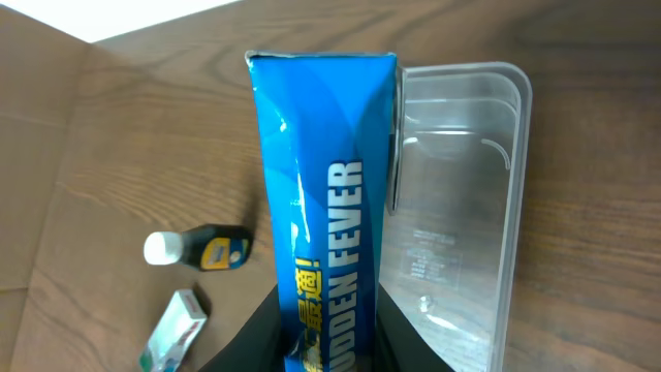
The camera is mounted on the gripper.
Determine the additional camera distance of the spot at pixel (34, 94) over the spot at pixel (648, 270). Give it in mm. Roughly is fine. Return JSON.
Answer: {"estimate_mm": 521}
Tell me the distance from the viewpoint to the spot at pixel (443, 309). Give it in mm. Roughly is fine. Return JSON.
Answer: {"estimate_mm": 270}
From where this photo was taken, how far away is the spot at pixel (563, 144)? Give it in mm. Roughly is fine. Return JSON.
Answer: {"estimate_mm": 243}
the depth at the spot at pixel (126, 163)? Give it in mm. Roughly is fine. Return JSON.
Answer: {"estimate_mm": 599}
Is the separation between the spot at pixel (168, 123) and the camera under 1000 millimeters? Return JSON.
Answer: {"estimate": true}
